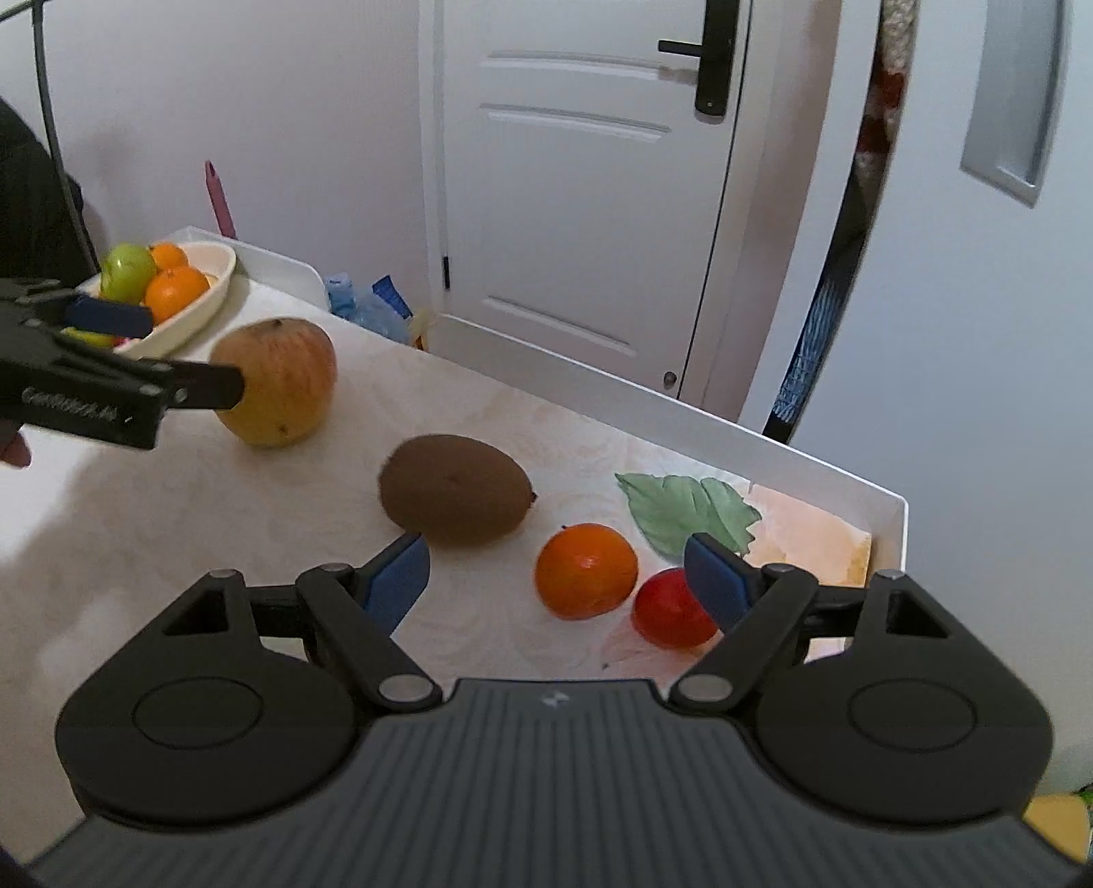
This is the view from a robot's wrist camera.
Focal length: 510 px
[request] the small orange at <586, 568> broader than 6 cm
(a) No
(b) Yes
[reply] a
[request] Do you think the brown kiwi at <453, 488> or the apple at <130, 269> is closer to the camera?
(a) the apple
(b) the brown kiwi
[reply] b
